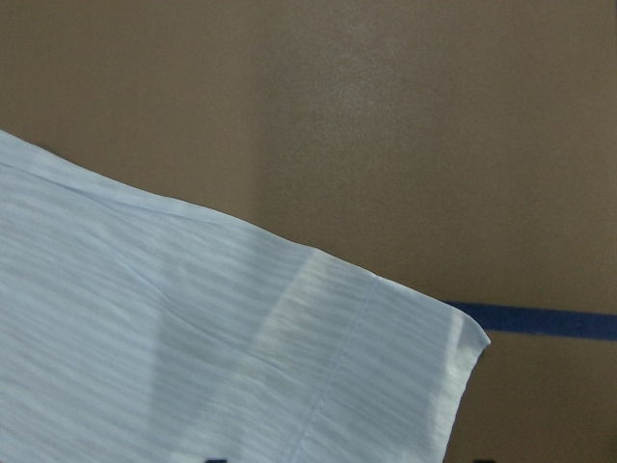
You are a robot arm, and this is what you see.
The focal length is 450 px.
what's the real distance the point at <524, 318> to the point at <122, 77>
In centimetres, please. Just about 19.8 cm.
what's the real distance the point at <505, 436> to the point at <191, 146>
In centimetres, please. Just about 16.9 cm.
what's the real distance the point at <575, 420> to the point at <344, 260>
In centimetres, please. Just about 10.4 cm.
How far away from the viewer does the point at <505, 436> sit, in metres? I'd estimate 0.164 m.
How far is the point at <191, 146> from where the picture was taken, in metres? 0.192 m or so.
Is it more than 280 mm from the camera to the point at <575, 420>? no
